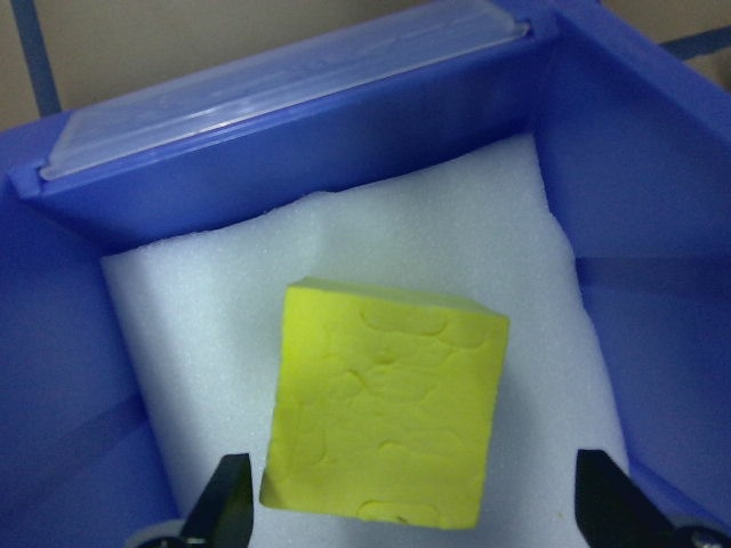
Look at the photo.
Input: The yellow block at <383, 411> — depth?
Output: 14.1 centimetres
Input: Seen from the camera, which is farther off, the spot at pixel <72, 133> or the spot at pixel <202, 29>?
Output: the spot at pixel <202, 29>
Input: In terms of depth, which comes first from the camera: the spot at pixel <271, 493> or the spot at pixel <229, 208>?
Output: the spot at pixel <271, 493>
